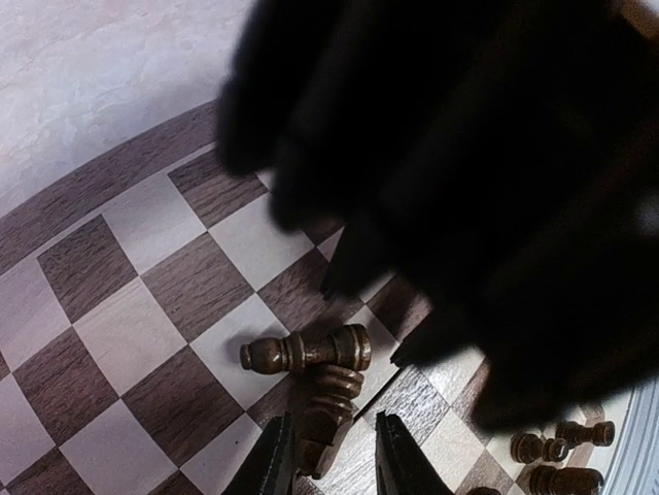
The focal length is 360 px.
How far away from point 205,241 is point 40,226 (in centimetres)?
6.7

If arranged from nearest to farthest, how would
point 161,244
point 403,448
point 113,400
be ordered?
point 403,448 < point 113,400 < point 161,244

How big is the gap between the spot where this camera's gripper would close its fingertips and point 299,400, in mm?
28

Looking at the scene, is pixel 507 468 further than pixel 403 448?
Yes

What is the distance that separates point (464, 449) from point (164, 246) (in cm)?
14.6

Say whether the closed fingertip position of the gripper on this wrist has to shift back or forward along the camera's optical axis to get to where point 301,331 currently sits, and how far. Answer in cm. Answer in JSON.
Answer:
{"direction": "forward", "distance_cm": 3.5}

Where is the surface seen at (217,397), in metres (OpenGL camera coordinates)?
(-0.038, -0.050, -0.110)

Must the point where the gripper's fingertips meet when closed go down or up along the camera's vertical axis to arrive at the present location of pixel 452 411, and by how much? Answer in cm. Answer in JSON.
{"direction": "down", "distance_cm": 1.8}

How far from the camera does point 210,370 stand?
0.370ft

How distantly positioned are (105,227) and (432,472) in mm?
129

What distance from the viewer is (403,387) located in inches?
5.27

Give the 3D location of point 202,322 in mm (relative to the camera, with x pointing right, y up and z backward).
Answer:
(-44, -25, -118)

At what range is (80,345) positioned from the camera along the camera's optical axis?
9.9 centimetres

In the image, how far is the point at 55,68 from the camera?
154 mm

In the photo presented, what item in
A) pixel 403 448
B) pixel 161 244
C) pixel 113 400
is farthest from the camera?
pixel 161 244

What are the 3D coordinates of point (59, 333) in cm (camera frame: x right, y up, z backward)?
(-9.3, -2.9, -9.8)

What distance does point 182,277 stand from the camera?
0.12 meters

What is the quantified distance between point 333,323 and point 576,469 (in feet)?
0.45

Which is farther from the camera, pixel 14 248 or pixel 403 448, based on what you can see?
pixel 14 248

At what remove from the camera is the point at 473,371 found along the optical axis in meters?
0.15

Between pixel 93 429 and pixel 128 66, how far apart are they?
18.9cm

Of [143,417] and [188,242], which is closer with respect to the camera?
[143,417]

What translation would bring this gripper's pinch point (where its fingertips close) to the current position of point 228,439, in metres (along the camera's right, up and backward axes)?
(-0.035, -0.012, -0.012)

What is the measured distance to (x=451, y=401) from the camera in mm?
139

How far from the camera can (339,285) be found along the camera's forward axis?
0.422ft

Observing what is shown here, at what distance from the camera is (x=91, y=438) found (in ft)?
0.29

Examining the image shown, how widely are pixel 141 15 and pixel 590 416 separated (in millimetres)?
389
